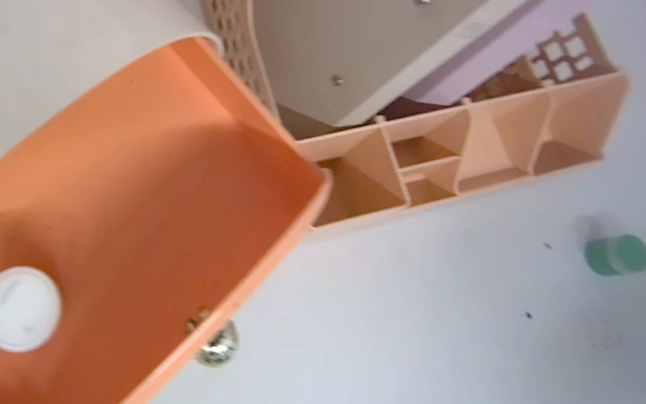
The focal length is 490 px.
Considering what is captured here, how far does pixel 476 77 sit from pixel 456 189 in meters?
0.108

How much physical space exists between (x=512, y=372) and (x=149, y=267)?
392mm

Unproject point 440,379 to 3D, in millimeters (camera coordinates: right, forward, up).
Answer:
(92, 493, -144)

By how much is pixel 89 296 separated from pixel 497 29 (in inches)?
12.08

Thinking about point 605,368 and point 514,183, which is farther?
point 605,368

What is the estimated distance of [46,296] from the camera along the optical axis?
188mm

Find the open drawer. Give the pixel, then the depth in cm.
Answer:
[163,196], 25.0 cm

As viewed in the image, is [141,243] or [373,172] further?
[373,172]

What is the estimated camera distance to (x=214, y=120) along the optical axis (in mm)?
272

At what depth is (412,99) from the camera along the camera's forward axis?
0.462 meters

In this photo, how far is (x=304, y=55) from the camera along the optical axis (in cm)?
40.6

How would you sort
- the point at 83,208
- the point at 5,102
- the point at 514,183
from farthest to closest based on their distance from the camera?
the point at 514,183 > the point at 83,208 > the point at 5,102

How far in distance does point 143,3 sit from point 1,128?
84 mm

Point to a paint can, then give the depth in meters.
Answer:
[19,309], 0.182 meters

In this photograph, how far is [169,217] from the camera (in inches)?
9.78

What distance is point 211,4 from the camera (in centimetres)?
46.5

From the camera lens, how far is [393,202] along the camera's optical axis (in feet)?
1.377

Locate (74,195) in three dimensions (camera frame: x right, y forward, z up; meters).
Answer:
(-0.126, 0.231, 0.002)

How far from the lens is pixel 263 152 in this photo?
10.82 inches
